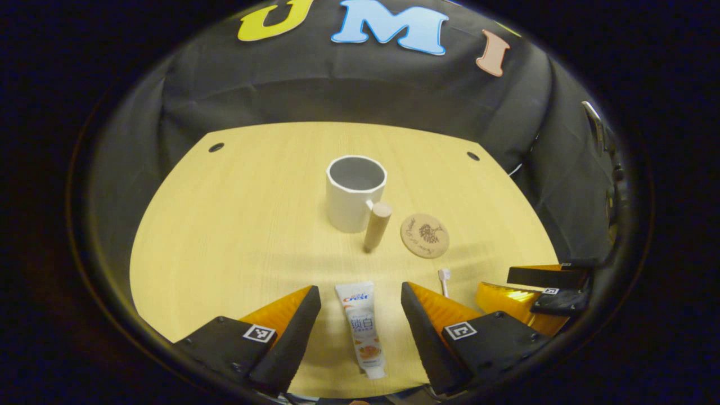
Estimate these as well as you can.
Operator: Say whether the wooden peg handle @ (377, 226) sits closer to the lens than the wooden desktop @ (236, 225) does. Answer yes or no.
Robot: Yes.
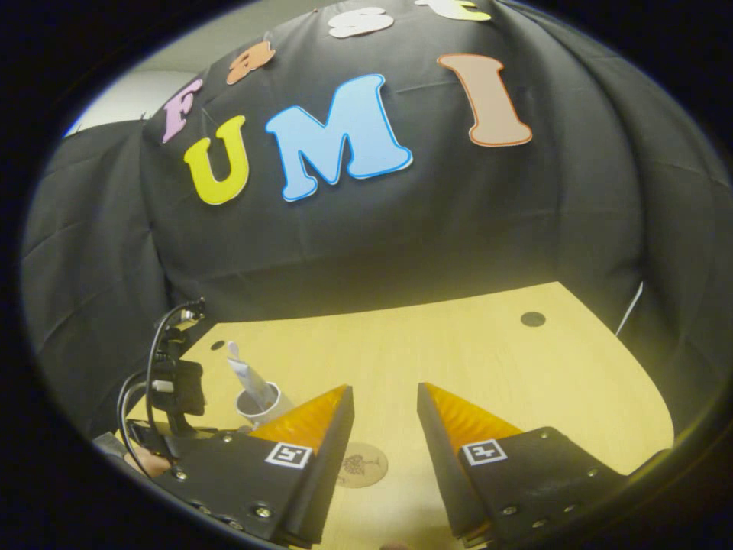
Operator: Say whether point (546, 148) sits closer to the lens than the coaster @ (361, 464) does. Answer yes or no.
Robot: No.
